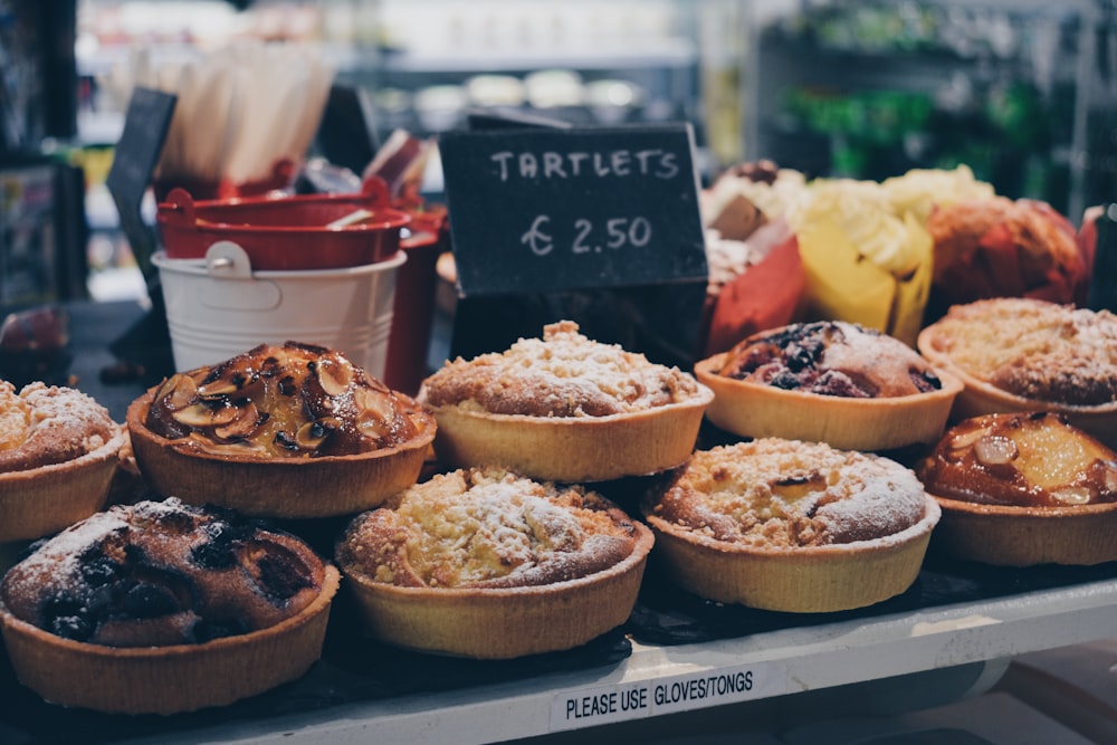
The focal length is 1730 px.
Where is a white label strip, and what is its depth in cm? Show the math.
Pixel: (667, 696)
Edges: (551, 714), (785, 676)
Size in the image = sqrt((785 - 551)^2 + (714 - 676)^2) = 237 px
Real size: about 8.1 cm
Distance = focal length * real size / size in the image = 1730 * 8.1 / 237 = 59.1 cm
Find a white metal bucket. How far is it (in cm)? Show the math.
Pixel: (275, 306)
Edges: (163, 299), (391, 313)
Size in the image = sqrt((391 - 163)^2 + (313 - 299)^2) = 228 px
Real size: about 8.7 cm
Distance = focal length * real size / size in the image = 1730 * 8.7 / 228 = 66.0 cm
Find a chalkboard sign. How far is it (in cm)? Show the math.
Pixel: (573, 209)
Edges: (448, 207), (696, 209)
Size in the image = sqrt((696 - 448)^2 + (209 - 207)^2) = 248 px
Real size: about 10.2 cm
Distance = focal length * real size / size in the image = 1730 * 10.2 / 248 = 71.2 cm
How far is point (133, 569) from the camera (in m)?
0.556
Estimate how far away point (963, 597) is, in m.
0.642
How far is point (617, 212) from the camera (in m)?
0.720
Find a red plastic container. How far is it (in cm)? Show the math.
Pixel: (285, 228)
Edges: (158, 223), (406, 226)
Size in the image = sqrt((406 - 158)^2 + (226 - 223)^2) = 248 px
Real size: about 9.5 cm
Distance = focal length * real size / size in the image = 1730 * 9.5 / 248 = 66.3 cm
